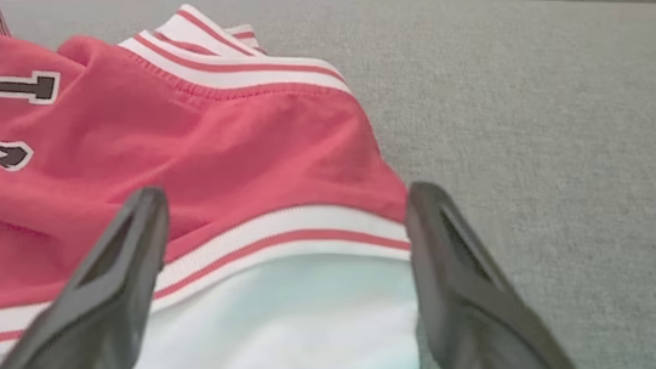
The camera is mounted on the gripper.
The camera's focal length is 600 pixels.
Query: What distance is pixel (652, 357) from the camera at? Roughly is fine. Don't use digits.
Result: eighteen centimetres
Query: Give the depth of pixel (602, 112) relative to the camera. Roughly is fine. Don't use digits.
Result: twenty-eight centimetres
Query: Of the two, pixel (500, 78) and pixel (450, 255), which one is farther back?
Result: pixel (500, 78)
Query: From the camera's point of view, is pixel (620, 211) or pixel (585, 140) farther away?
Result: pixel (585, 140)
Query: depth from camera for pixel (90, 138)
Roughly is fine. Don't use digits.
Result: twenty-one centimetres
